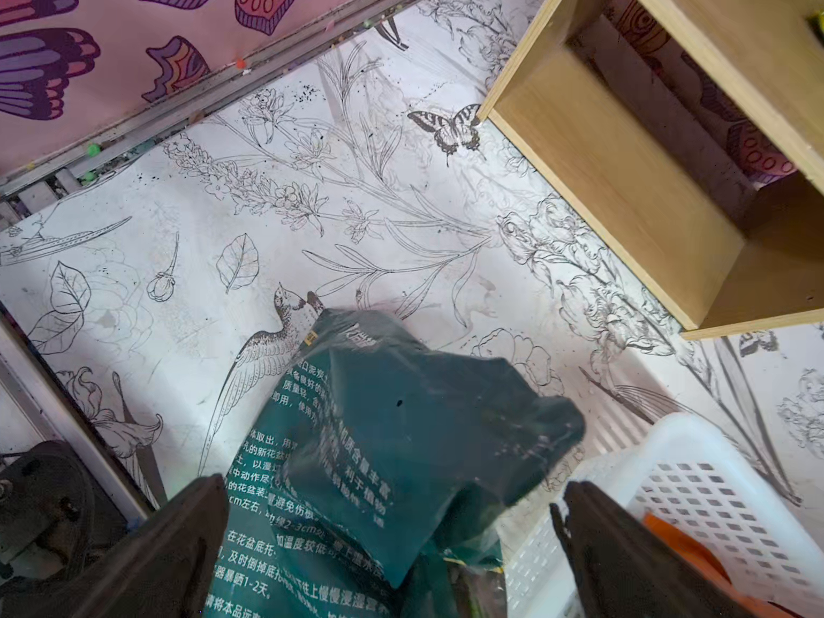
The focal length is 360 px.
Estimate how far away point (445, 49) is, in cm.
40.9
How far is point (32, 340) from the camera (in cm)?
25.7
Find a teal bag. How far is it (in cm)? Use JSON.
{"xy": [403, 438], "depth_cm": 11.6}
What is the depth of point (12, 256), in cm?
26.7
